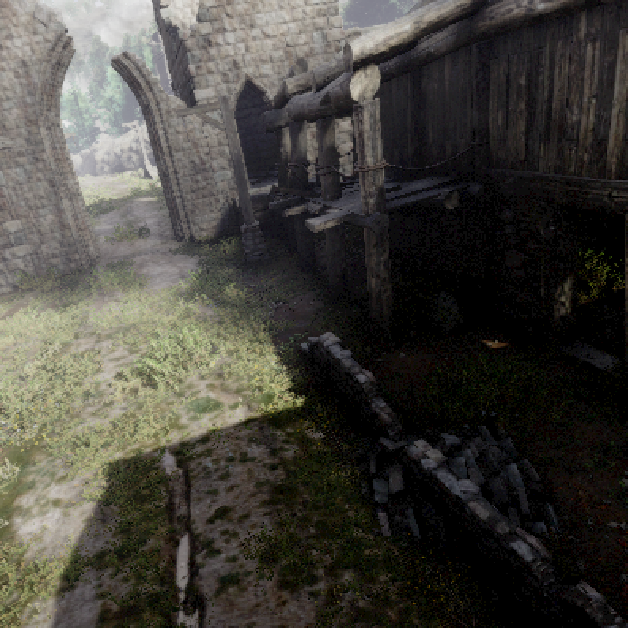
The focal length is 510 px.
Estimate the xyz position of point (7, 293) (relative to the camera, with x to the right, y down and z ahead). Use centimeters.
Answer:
(-1075, -72, 1668)

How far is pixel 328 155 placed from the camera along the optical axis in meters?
10.6

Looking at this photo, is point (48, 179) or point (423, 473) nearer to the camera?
point (423, 473)

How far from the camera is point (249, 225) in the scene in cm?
1488

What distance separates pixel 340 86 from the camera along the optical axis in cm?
861

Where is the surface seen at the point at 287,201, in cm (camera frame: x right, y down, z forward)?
(-70, -269, 1208)

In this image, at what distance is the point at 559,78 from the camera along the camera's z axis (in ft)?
23.9

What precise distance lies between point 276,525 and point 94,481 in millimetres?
2821

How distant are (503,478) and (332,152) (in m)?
7.23

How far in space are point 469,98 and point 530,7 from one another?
6.39 ft

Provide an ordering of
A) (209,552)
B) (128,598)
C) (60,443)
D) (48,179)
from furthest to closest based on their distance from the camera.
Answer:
(48,179) → (60,443) → (209,552) → (128,598)

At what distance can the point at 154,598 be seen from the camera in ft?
16.2

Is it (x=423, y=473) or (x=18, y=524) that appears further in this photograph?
(x=18, y=524)

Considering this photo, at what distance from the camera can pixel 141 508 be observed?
5.96 metres

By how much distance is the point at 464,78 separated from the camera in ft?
30.2

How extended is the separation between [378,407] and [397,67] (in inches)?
317

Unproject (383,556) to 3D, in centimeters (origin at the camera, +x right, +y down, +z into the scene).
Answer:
(66, 241, 514)

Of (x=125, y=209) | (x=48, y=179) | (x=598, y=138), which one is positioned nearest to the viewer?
(x=598, y=138)

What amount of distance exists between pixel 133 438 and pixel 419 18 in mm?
7844

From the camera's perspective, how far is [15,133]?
16.2 m

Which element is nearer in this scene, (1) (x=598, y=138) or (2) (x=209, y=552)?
(2) (x=209, y=552)

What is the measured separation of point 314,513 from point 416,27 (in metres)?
7.29

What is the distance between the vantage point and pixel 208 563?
5.27 meters
